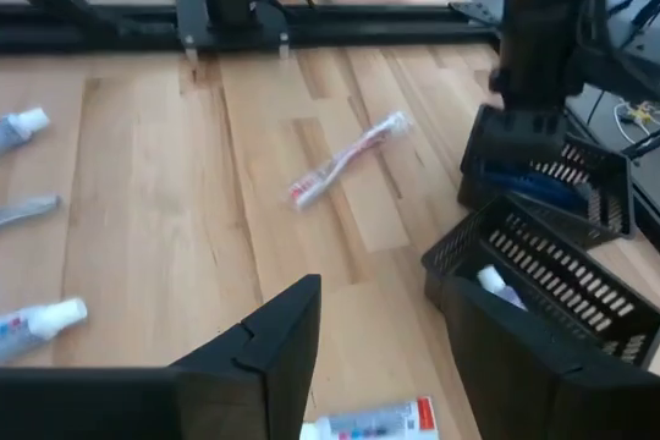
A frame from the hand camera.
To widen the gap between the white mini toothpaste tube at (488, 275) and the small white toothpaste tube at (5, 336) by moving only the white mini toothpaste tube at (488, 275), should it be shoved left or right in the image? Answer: Right
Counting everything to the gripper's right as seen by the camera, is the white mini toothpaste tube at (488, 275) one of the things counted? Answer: Yes
